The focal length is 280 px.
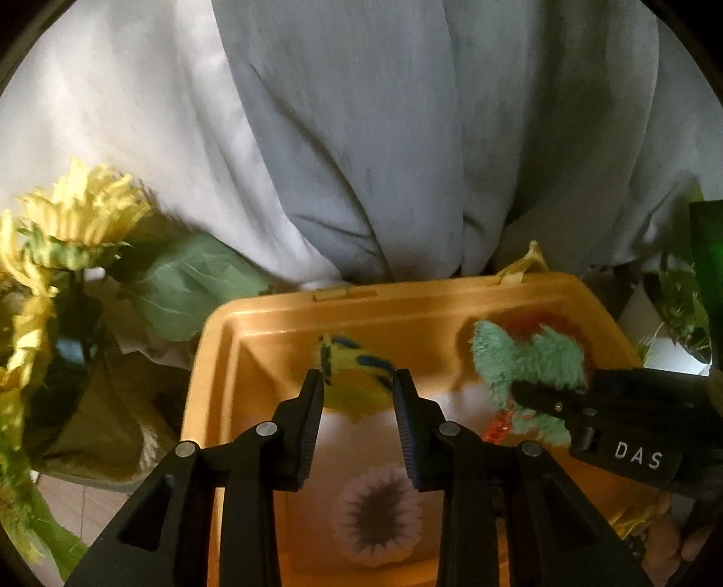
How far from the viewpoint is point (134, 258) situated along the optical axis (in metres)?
0.133

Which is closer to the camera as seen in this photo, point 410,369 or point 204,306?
point 204,306

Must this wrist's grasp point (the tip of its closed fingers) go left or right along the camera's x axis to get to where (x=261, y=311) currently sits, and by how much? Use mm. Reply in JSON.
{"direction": "left", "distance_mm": 59}

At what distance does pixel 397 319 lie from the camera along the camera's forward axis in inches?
6.96

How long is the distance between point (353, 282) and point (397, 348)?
0.141m

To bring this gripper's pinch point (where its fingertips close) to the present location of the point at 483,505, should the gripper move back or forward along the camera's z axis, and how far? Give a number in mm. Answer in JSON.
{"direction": "back", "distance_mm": 86}

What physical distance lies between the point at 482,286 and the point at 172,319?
7.87 inches

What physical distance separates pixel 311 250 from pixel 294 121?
13.5 cm

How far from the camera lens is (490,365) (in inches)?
5.01

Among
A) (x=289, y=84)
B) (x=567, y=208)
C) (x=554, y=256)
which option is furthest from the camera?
(x=554, y=256)

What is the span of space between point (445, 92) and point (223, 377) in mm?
196

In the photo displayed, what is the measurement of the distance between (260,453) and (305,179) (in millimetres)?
225

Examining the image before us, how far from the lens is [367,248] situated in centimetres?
27.1

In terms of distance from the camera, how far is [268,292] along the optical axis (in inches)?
7.09

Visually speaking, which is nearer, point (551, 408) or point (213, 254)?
point (551, 408)

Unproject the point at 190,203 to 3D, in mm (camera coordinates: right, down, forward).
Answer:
(-116, -71, 156)

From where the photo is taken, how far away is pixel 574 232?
168mm

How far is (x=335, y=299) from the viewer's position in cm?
16.9

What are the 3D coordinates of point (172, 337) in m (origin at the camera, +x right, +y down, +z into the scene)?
(-0.105, 0.017, 0.131)

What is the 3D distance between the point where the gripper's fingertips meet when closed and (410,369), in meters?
0.092

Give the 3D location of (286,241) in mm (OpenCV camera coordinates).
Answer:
(-68, -61, 249)

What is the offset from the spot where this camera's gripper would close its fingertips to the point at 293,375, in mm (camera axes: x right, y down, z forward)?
(-48, 16, 67)

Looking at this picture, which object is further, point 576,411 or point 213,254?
point 213,254

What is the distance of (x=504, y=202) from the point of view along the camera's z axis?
0.193 metres

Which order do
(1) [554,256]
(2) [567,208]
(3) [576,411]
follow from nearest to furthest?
(3) [576,411]
(2) [567,208]
(1) [554,256]

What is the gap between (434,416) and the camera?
0.084 meters

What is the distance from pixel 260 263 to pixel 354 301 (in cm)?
9.4
